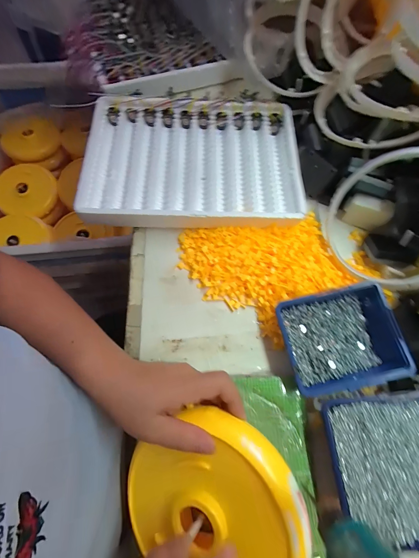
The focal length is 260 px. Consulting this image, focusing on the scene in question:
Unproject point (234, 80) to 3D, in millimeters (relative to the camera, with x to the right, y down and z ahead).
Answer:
(51, -410, 532)

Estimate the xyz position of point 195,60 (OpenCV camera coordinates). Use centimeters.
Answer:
(-2.7, -43.5, 51.3)

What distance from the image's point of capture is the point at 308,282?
0.38m

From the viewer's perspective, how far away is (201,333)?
1.239 feet

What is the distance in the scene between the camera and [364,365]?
0.34 m

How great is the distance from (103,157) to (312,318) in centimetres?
42.0

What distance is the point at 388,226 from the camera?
16.05 inches

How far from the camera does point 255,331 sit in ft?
1.24

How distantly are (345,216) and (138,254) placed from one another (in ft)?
1.13

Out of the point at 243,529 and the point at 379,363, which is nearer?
the point at 243,529

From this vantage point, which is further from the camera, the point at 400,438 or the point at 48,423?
the point at 400,438

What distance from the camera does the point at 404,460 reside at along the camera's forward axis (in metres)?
0.28

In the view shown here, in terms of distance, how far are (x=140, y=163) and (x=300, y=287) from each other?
0.34 metres

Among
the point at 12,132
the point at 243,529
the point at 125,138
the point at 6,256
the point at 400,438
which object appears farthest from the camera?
the point at 12,132

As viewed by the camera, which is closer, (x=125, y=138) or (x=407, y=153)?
(x=407, y=153)

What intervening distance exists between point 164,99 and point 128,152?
121 millimetres

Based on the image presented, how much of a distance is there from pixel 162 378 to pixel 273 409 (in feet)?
0.55

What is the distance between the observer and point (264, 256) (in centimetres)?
38.6

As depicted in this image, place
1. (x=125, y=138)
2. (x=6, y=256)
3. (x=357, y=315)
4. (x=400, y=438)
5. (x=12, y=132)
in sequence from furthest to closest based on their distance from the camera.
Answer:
1. (x=12, y=132)
2. (x=125, y=138)
3. (x=357, y=315)
4. (x=6, y=256)
5. (x=400, y=438)

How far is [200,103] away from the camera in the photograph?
1.519ft

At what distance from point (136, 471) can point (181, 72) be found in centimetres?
63.9

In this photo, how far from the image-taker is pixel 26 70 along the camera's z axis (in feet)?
2.58

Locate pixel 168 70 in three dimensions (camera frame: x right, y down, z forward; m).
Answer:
(-0.078, -0.401, 0.495)
